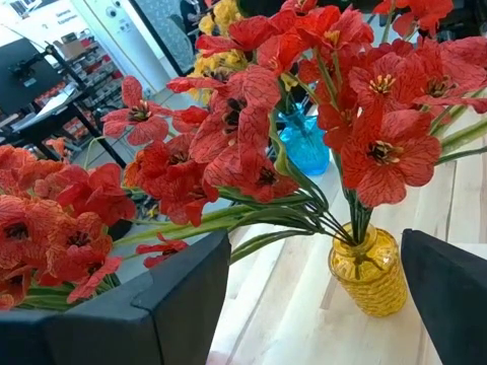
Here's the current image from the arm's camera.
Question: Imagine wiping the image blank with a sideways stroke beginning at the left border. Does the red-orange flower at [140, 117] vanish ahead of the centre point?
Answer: Yes.

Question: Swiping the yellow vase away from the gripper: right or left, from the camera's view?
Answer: Right.

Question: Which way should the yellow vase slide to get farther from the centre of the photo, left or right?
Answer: Right.

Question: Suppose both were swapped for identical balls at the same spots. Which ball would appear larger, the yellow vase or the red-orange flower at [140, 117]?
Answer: The red-orange flower.

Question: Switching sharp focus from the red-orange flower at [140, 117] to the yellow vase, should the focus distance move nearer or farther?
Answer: Farther.

